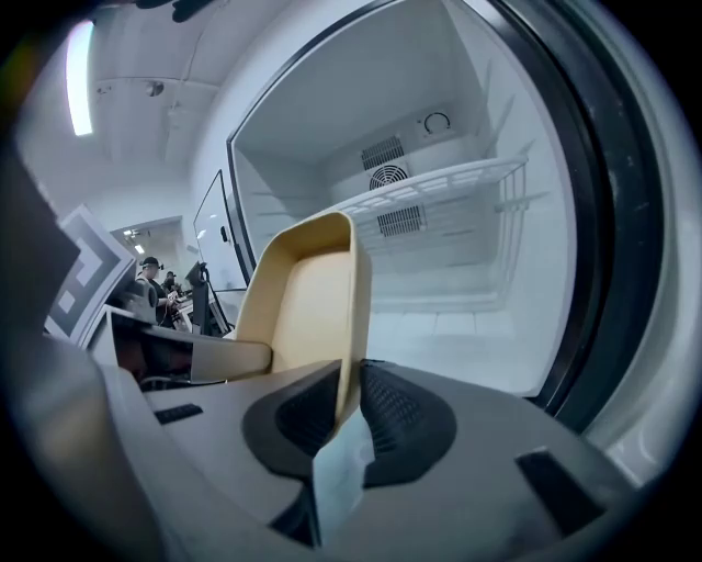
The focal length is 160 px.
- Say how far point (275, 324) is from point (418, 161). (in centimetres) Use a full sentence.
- A string stretched from point (275, 324) to point (418, 161) would measure 34.4 cm.
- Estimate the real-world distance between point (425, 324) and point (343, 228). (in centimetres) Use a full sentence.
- The distance of point (425, 324) from point (343, 228) is about 22.7 cm.
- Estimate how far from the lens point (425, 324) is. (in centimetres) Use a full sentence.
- In camera coordinates, point (425, 324) has a depth of 27.5 cm.
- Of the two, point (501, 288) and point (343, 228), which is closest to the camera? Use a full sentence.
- Weighing point (501, 288) against point (343, 228) for camera distance, the nearer is point (343, 228).
